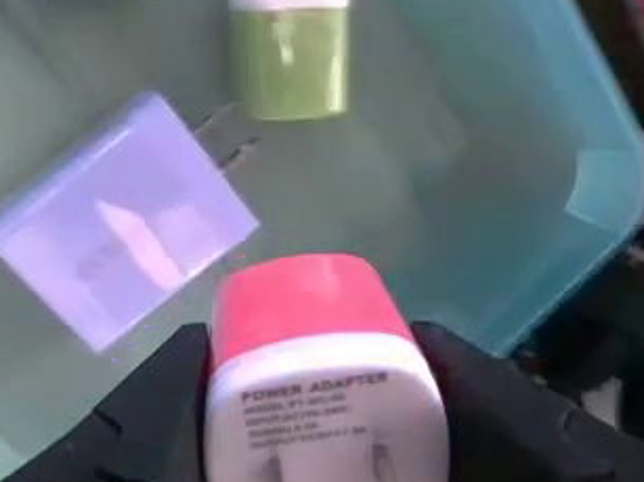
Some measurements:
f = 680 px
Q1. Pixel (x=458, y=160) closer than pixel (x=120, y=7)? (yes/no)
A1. No.

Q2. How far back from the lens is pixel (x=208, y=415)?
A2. 8.1 cm.

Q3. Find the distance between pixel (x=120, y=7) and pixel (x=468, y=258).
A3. 14.5 cm.

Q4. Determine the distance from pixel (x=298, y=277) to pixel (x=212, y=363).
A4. 1.9 cm.

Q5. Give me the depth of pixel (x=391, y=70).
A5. 21.6 cm.

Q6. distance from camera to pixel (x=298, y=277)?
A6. 9.9 cm.

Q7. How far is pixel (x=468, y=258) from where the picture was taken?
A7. 24.9 cm.

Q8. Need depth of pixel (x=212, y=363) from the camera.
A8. 8.7 cm.

